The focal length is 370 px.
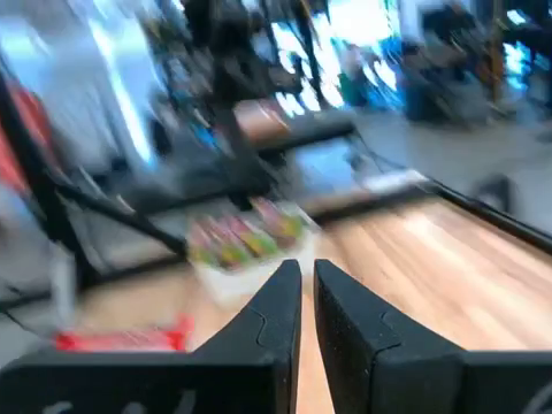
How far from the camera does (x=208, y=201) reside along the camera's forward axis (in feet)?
3.372

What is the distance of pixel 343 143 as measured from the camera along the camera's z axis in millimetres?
1052

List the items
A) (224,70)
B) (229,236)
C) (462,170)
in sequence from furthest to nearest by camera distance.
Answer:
(462,170)
(229,236)
(224,70)

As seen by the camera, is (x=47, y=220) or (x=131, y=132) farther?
(x=131, y=132)

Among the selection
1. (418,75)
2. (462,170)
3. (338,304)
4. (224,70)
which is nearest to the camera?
(338,304)

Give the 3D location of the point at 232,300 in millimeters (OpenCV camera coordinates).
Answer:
(-66, 143, 569)

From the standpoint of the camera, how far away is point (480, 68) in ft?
13.536

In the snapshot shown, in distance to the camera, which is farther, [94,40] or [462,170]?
[94,40]

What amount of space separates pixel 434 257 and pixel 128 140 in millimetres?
4121

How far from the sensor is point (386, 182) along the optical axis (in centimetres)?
88.1

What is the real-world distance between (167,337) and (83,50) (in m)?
4.305

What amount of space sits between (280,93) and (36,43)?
4.230 m

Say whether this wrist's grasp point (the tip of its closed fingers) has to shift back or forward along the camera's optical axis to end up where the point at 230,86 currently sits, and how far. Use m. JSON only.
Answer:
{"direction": "forward", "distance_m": 0.344}

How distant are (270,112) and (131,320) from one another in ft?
2.362

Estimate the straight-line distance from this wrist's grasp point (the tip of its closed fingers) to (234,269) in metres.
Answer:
0.451

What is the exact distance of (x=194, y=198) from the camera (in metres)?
1.017

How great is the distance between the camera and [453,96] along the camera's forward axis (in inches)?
169.75

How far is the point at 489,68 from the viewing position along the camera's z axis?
4.080 metres

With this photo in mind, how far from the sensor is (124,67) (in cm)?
393.5

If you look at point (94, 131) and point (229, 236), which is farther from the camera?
point (94, 131)

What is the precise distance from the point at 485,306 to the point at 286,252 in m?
0.266

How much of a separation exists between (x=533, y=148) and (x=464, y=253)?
132.62 inches

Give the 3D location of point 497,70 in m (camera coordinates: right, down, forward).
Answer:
(2.425, -1.492, 4.074)

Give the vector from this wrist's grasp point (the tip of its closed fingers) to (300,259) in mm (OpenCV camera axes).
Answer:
(28, 60, 457)

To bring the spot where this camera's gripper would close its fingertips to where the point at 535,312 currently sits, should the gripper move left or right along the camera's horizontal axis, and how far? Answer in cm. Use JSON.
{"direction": "right", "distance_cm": 27.8}

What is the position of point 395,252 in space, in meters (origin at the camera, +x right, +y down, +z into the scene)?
(0.191, 0.073, 0.598)

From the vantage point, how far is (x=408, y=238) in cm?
63.1
